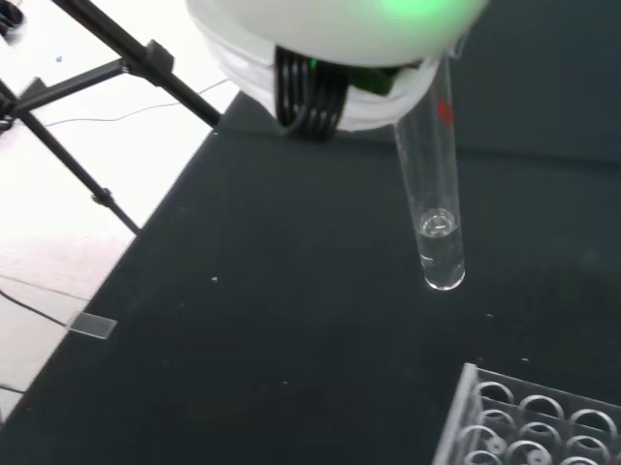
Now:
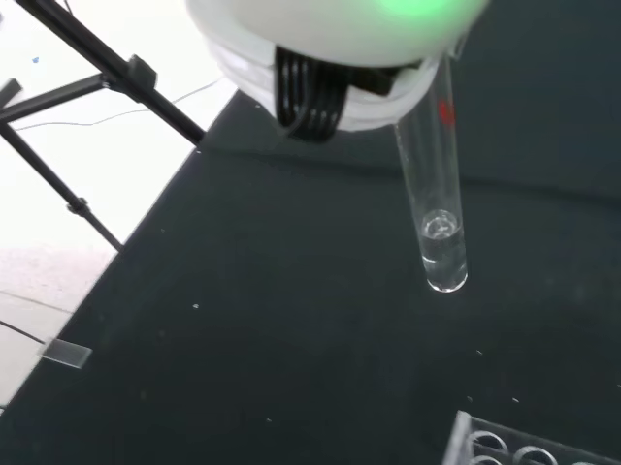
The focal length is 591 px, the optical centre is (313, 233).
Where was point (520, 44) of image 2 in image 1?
[532, 17]
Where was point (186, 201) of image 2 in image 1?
[204, 181]
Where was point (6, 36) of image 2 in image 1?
[29, 36]
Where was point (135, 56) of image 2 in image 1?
[152, 41]
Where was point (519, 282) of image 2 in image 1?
[530, 248]
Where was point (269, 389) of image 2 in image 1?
[285, 355]
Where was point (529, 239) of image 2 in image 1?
[540, 207]
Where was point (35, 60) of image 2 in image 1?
[58, 59]
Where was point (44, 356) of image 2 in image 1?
[71, 329]
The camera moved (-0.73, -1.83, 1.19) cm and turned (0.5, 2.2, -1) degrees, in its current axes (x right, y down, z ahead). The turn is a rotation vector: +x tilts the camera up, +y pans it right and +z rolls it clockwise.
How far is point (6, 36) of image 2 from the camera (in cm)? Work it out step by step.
In image 1: (29, 36)
Lens distortion: small
With the camera's turn undone = (29, 36) rotated by (-0.5, -2.2, 1) degrees = (5, 33)
Shift in y = 33 - 36 = -3 px, too small to triangulate
Depth ≈ 286.0 cm
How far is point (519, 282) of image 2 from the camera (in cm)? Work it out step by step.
In image 1: (530, 248)
Lens distortion: small
With the camera's turn undone = (530, 248) rotated by (-0.5, -2.2, 1) degrees = (504, 256)
Shift in y = 256 - 282 = -26 px
Pixels from centre = 256 - 233 = 23 px
Depth = (focal length · move down - pixels from centre · move ahead) / shift = (591 · (-1.83) - 23 · 1.19) / (-26) = (-1081.53 - 27.37) / (-26) = -1108.9 / (-26) = 42.7 cm
